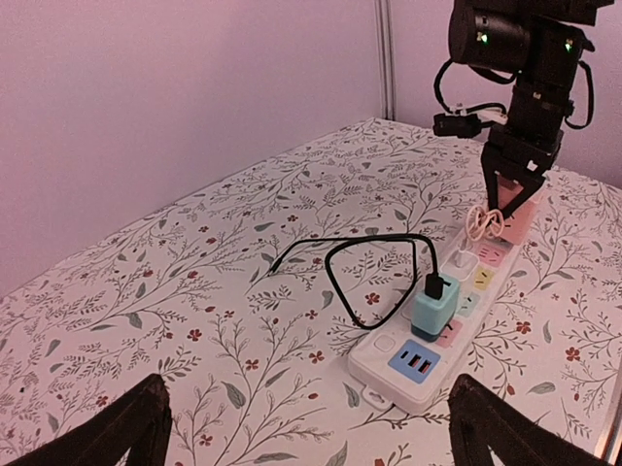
[INFO] distance from fingertips to the power strip at pixel <402, 369>: 179 millimeters
[INFO] end effector tip to the pink plug at pixel <519, 222> distance: 309 millimeters
